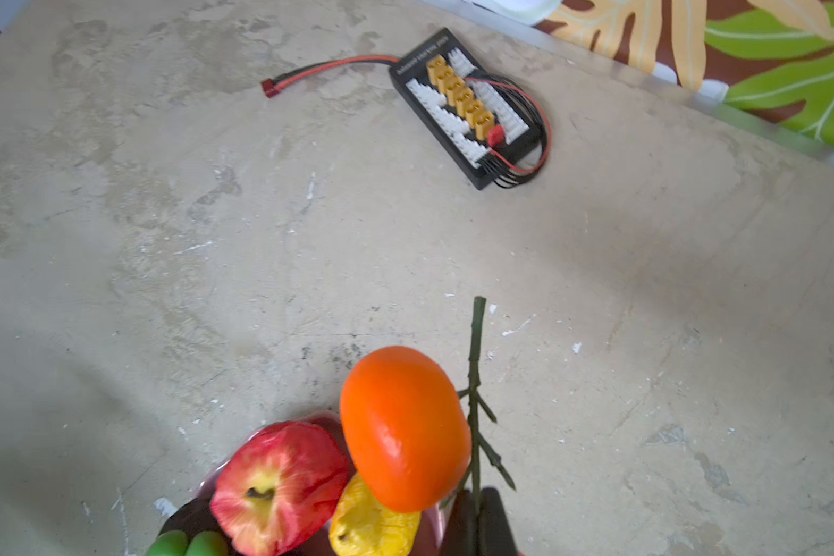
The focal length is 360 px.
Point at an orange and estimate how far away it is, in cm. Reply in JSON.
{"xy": [404, 420], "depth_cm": 8.9}
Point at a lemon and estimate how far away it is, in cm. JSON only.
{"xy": [372, 533], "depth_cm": 20.2}
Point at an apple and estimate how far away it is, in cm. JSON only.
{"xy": [279, 485], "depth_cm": 20.1}
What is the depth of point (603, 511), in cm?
25.3
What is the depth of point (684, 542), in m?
0.245
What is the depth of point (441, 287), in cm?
29.6
